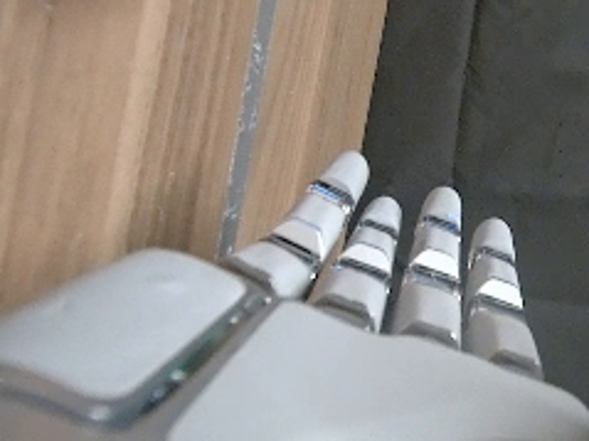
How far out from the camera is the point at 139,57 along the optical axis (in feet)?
0.627

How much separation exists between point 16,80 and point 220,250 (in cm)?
13.2

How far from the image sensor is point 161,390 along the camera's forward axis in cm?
6.9

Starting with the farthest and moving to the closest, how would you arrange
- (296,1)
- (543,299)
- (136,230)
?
(543,299) → (296,1) → (136,230)

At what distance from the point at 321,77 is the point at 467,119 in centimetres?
19.7

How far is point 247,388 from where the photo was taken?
69 mm

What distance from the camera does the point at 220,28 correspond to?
23.3cm

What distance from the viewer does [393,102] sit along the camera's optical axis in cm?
51.7

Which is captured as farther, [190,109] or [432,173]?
[432,173]

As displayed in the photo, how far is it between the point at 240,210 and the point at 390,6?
0.313 metres

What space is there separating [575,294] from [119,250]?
42.6 cm

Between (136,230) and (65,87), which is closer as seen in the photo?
(65,87)

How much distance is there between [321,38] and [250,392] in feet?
1.002

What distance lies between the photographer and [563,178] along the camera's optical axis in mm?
476

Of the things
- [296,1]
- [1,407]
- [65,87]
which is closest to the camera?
[1,407]

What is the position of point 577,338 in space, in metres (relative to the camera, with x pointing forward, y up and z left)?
(0.481, -0.108, -0.271)

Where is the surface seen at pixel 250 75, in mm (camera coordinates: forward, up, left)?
(267, 61, 17)

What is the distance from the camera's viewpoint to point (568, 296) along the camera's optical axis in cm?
48.1

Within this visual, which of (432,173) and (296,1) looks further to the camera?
(432,173)

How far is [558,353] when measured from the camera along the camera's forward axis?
1.599 feet

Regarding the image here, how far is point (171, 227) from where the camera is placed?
0.229 meters

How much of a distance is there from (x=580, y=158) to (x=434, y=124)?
0.144 metres

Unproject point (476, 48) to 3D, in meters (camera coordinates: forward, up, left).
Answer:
(0.491, 0.152, -0.169)
